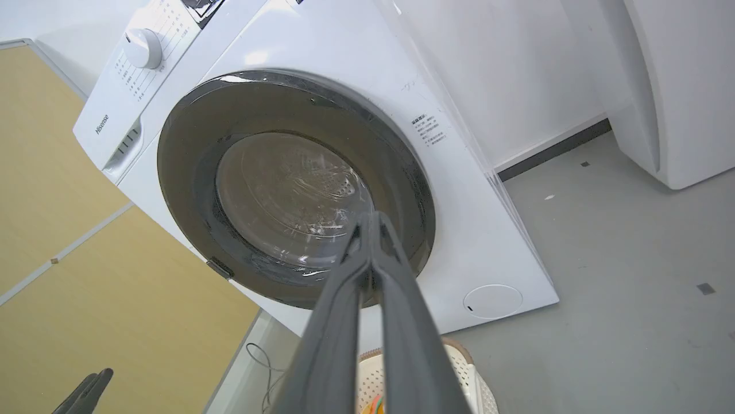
- excess range of the spot at pixel (226, 384) relative to the door seen at (189, 138) (cm): 64.0
- front-most of the spot at pixel (660, 160), the spot at pixel (359, 62): spot at pixel (359, 62)
- the spot at pixel (368, 89) vs the spot at pixel (461, 281) nearer: spot at pixel (368, 89)
- d(the spot at pixel (226, 384), the door seen at (189, 138)) (cm): 106.2
